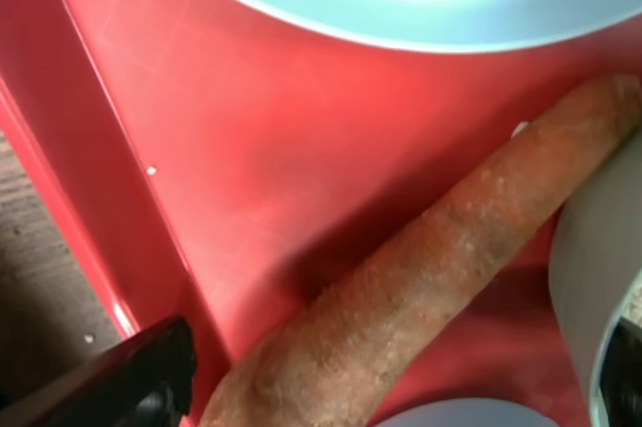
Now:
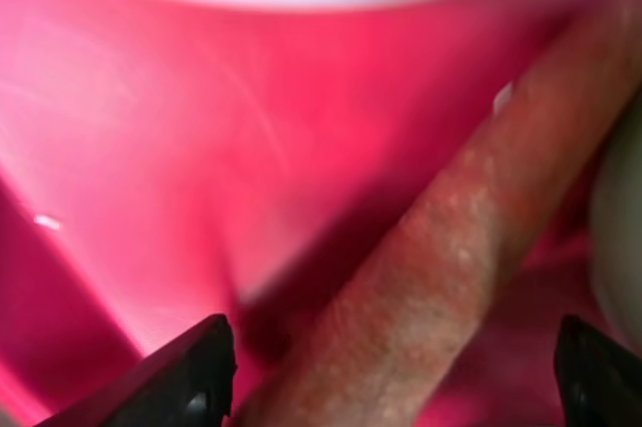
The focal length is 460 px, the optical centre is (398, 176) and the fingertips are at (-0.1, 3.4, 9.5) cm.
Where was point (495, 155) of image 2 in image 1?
[506, 177]
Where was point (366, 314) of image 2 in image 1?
[388, 279]
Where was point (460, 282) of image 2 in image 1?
[463, 267]
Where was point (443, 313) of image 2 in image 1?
[446, 288]
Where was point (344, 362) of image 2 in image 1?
[365, 312]
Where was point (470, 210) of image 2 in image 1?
[480, 215]
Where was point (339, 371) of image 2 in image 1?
[360, 317]
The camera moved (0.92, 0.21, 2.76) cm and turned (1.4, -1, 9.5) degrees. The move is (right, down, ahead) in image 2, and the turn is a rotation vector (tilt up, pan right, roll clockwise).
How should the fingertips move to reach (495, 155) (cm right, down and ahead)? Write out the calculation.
Match in image 1: (506, 177)
Lens distortion: small, but there's too little parallax to triangulate reliably
Depth by eye ~ 8.3 cm
Right of the camera = (x - centre x) * depth / focal length = (495 - 398) * 8.3 / 460 = 1.8 cm
Down from the camera = (y - centre y) * depth / focal length = (155 - 176) * 8.3 / 460 = -0.4 cm
Offset = (right, down, depth) - fingertips = (1.8, -0.4, 8.3) - (-0.1, 3.4, 9.5) = (1.9, -3.8, -1.2) cm
Would the fingertips close on that exact spot? no
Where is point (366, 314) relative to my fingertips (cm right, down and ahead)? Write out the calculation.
Match in image 1: (388, 279)
Lens distortion: small
With the camera's turn undone = (388, 279) rotated by (-1.4, 1, -9.5) degrees = (414, 290)
Shift in x = 414 - 366 = 48 px
Pixels from centre = 414 - 398 = 16 px
Depth = (focal length * move right - pixels from centre * move ahead) / shift = (460 * 0.92 - 16 * 2.76) / 48 = (423.2 - 44.16) / 48 = 379.04 / 48 = 7.9 cm
Right of the camera = (x - centre x) * depth / focal length = (366 - 398) * 7.9 / 460 = -0.5 cm
Down from the camera = (y - centre y) * depth / focal length = (314 - 176) * 7.9 / 460 = 2.4 cm
Offset = (right, down, depth) - fingertips = (-0.5, 2.4, 7.9) - (-0.1, 3.4, 9.5) = (-0.4, -1.0, -1.6) cm
Would the fingertips close on that exact spot? maybe
